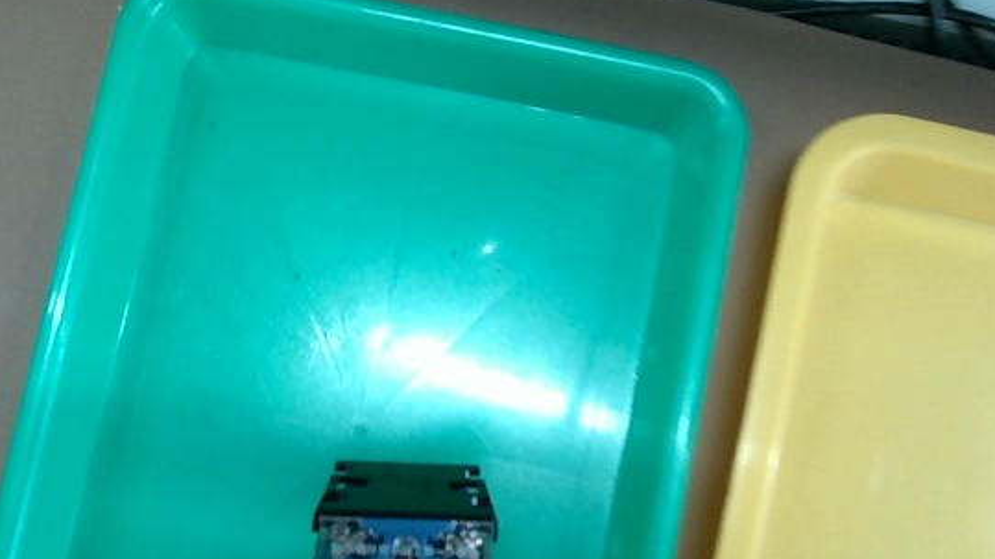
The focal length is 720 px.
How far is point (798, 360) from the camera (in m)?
0.292
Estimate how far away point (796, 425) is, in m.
0.290
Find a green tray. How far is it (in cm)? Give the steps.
Pixel: (377, 229)
Edges: (38, 345), (688, 466)
Size in pixels = sqrt((688 - 38)^2 + (466 - 345)^2) = 661 px
True size ≈ 24.8 cm
Depth = focal length * true size / size in pixels = 720 * 24.8 / 661 = 27.0 cm
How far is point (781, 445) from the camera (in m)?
0.289
